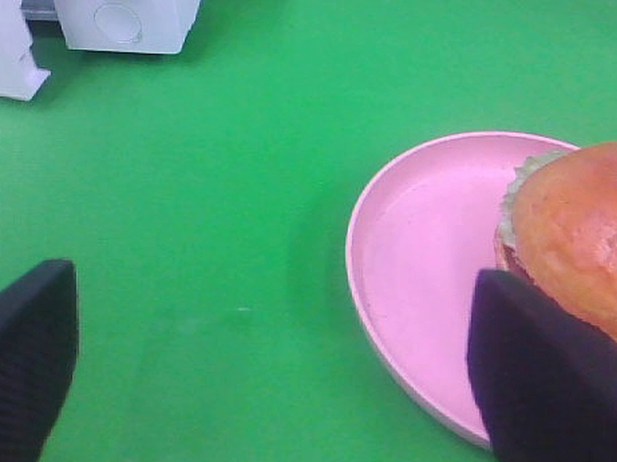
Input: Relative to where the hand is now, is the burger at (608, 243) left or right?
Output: right
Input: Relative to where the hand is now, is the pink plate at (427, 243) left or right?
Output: right
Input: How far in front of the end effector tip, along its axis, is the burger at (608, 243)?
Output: 0.170 metres
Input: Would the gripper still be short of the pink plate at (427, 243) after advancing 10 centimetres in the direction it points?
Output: yes
